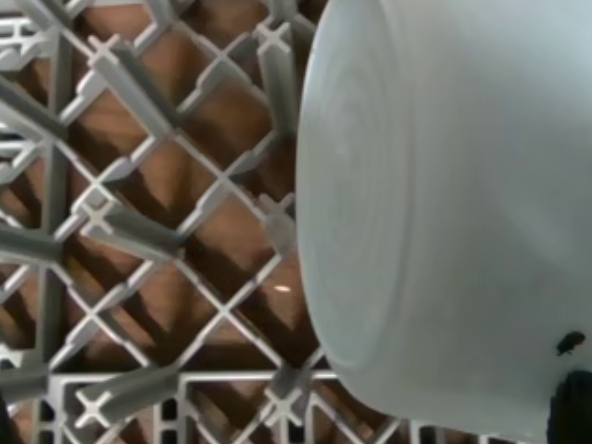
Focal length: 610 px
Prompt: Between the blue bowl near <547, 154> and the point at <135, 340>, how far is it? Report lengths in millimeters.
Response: Approx. 208 mm

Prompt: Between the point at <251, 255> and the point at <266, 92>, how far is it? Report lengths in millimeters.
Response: Approx. 70 mm

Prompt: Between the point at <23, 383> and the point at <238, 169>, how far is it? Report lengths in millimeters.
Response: Approx. 122 mm

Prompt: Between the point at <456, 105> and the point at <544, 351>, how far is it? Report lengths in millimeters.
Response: Approx. 40 mm

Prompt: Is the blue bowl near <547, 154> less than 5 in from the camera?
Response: Yes

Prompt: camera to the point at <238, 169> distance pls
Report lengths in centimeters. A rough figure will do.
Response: Approx. 26 cm

